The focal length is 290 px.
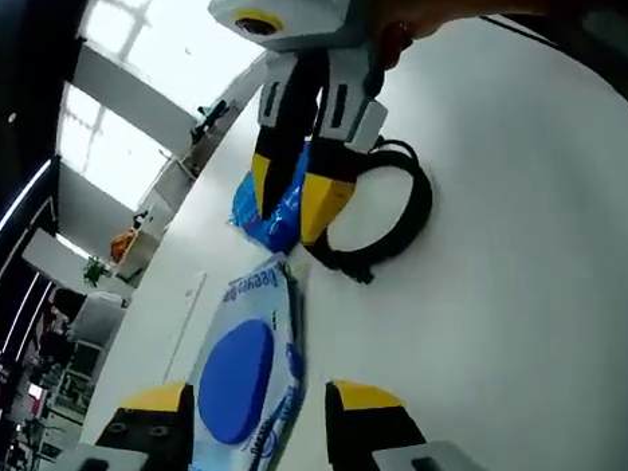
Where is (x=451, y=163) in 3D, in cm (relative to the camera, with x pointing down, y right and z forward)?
(-5.9, 11.5, 20.9)

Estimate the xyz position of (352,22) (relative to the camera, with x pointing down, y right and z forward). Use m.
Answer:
(-0.106, 0.024, 0.112)

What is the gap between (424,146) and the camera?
243 millimetres

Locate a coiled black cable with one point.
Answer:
(395, 205)

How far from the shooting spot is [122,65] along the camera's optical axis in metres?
2.209

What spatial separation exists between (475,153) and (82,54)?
3.916 metres

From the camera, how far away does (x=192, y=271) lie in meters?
0.491

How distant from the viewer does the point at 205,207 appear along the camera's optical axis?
0.718 meters

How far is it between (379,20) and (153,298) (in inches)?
27.83

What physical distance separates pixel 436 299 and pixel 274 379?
127 millimetres

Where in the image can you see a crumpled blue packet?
[274, 219]

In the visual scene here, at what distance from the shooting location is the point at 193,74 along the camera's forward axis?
2.383 meters

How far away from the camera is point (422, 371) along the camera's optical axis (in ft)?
0.445

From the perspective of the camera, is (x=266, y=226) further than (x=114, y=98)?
No

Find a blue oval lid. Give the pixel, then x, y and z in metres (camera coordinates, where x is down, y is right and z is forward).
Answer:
(240, 385), at (0.119, -0.055, 0.198)

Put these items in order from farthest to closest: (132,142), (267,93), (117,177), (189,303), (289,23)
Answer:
(117,177) > (132,142) > (189,303) > (267,93) > (289,23)

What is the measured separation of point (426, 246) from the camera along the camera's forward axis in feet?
0.609

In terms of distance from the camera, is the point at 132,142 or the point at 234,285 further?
the point at 132,142

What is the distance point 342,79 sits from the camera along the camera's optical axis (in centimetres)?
14.2

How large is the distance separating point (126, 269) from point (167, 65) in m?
2.283
